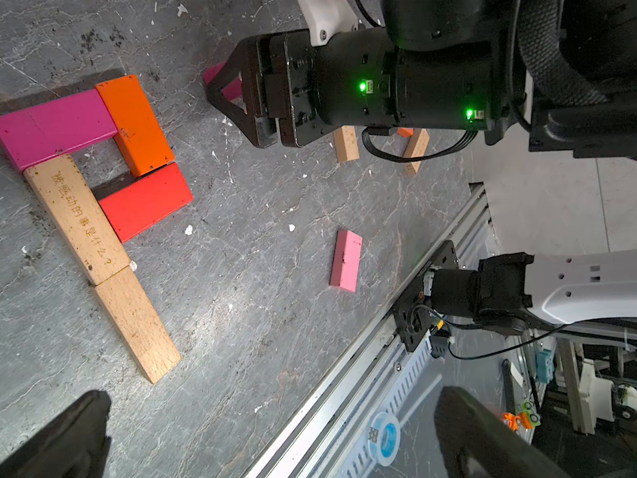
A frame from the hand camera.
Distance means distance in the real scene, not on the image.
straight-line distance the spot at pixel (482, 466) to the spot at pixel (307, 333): 11 inches
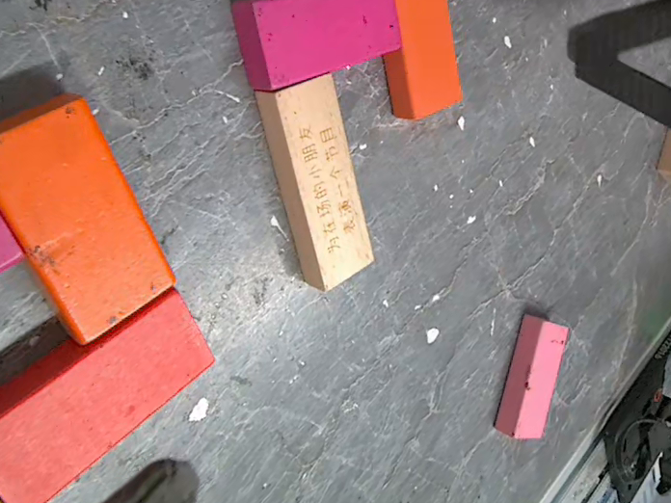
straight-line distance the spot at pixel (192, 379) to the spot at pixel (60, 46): 4 inches
